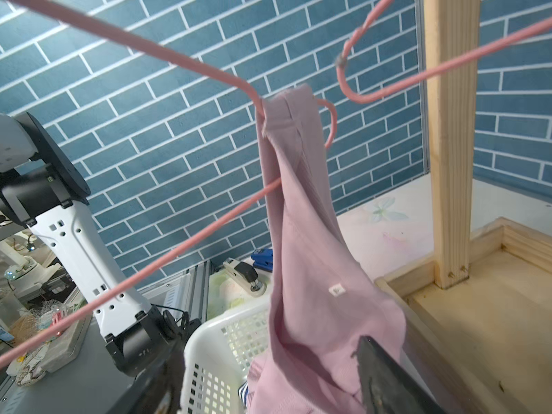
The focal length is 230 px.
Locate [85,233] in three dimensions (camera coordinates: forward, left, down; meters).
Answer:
(0.318, 0.273, 0.036)

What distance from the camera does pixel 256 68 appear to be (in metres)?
0.540

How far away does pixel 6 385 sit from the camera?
52.7 centimetres

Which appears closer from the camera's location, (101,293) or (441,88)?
(441,88)

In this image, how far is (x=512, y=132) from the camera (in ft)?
1.691

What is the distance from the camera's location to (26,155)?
289 millimetres

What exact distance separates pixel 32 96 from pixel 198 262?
507 millimetres

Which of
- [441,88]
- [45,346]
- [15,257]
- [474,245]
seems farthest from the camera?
[15,257]

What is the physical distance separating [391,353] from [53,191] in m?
0.438

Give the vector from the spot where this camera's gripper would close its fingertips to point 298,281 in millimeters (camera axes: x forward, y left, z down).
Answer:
(73, -20, -4)

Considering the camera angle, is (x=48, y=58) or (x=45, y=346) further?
(x=45, y=346)

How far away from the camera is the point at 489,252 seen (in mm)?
402

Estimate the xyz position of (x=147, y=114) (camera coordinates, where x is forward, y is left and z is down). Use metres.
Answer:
(0.521, 0.294, -0.195)

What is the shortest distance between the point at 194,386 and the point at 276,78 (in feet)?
1.891

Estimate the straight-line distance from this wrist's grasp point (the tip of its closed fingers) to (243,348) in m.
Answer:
0.287

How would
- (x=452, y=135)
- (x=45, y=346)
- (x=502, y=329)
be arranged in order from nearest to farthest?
(x=452, y=135), (x=502, y=329), (x=45, y=346)

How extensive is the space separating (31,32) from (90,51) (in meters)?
0.096

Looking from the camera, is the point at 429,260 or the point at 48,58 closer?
the point at 429,260

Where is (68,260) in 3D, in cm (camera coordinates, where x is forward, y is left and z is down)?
(31.0, 29.2, 7.0)

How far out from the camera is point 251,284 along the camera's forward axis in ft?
1.680

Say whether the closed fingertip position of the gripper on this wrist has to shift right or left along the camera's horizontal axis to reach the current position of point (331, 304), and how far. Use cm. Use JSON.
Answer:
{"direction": "right", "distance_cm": 4.5}

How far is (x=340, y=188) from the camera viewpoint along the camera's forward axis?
70.3 centimetres

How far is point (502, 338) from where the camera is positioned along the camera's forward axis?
30.7 cm

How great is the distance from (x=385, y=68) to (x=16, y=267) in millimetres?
1446

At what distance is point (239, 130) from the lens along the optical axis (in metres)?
0.579

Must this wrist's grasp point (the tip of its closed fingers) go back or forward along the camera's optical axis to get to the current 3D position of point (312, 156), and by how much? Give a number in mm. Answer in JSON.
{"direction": "forward", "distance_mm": 54}

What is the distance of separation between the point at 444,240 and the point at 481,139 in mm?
394
